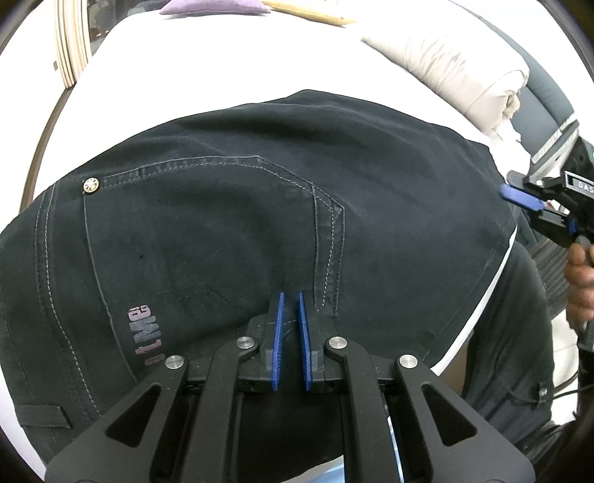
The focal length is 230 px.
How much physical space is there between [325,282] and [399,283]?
0.193 feet

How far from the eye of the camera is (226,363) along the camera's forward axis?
0.068 meters

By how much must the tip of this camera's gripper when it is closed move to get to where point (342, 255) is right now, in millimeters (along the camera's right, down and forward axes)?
(32, -27, 13)

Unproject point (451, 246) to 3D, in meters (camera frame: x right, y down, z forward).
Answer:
(0.145, 0.002, 0.174)

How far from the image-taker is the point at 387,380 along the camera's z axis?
64 millimetres

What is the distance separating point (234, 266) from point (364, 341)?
92mm

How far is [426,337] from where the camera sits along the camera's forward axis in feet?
0.477

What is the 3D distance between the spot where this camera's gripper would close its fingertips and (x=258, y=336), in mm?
44

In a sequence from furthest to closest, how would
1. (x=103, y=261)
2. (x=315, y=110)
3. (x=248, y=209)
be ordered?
(x=315, y=110)
(x=248, y=209)
(x=103, y=261)

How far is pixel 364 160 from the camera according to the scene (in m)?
0.181

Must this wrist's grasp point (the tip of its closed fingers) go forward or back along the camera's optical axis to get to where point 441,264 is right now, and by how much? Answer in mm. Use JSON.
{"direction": "forward", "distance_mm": 35}

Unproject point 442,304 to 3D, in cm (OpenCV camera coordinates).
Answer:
(12.1, 4.9, 15.3)

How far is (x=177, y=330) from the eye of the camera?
0.326 ft

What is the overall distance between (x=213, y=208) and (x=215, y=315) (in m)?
0.058

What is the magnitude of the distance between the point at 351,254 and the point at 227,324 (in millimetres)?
87

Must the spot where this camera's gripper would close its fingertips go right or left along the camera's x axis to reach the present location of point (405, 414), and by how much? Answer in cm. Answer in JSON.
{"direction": "right", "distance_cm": 3.3}

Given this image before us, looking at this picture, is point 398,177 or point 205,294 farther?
point 398,177

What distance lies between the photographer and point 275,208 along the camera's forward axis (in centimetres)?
13.4

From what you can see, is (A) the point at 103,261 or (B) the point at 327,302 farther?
(B) the point at 327,302

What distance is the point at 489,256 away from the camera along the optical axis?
0.569 feet

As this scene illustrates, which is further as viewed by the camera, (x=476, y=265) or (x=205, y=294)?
(x=476, y=265)

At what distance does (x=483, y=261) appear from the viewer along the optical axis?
171 millimetres

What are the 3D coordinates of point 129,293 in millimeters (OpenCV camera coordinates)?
(-82, 25, 92)

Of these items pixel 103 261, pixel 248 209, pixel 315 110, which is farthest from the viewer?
pixel 315 110

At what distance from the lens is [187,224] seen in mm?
115

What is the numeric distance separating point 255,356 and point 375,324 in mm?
93

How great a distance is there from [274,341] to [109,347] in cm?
8.9
